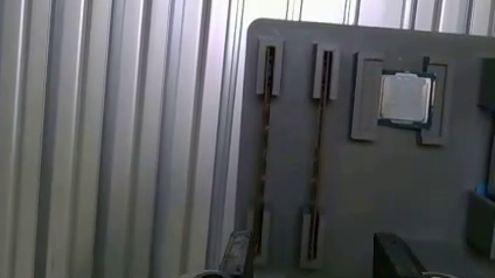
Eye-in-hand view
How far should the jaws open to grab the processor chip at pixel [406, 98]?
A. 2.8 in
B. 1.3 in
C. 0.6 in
B
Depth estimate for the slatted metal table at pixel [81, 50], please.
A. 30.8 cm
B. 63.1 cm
A
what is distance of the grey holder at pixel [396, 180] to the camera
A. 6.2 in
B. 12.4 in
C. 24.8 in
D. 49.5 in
B
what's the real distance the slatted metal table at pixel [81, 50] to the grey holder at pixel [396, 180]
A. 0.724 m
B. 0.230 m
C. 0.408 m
B
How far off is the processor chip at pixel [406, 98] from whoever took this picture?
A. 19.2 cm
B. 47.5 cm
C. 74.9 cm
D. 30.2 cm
D
